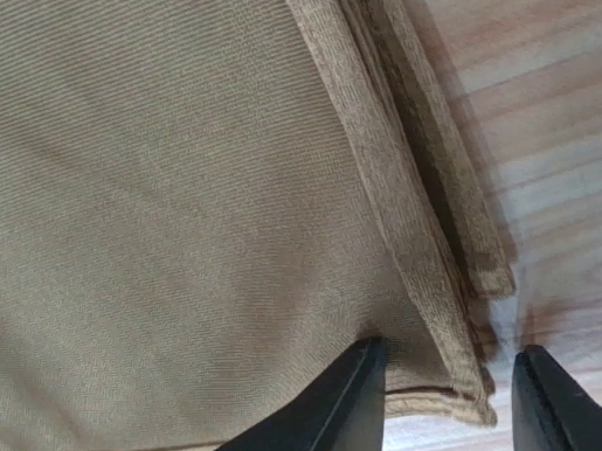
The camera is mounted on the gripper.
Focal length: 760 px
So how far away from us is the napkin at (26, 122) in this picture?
14.2 cm.
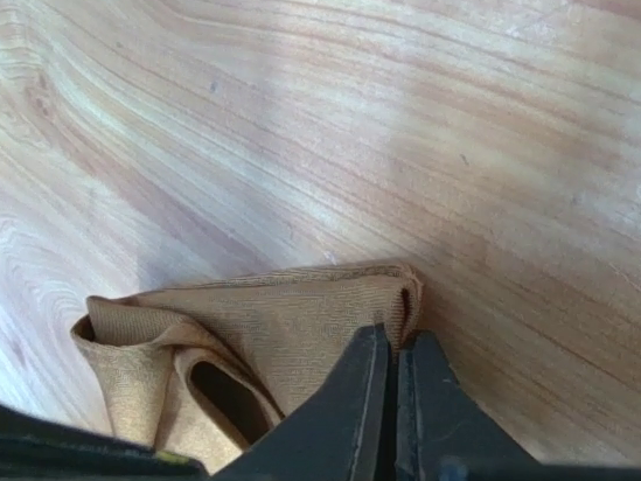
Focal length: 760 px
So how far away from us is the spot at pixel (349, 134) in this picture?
16.0 cm.
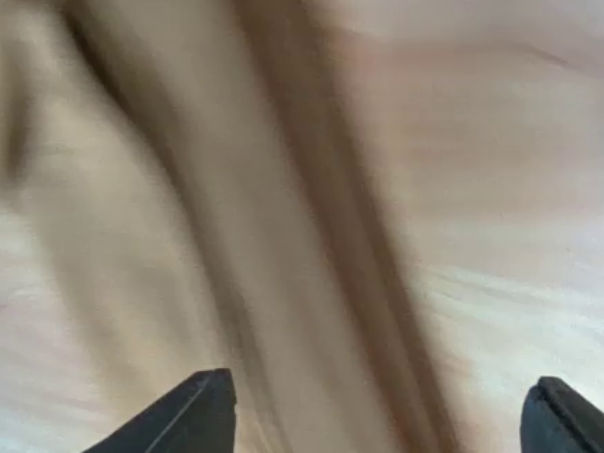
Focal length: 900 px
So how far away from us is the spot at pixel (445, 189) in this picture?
21.8 cm.
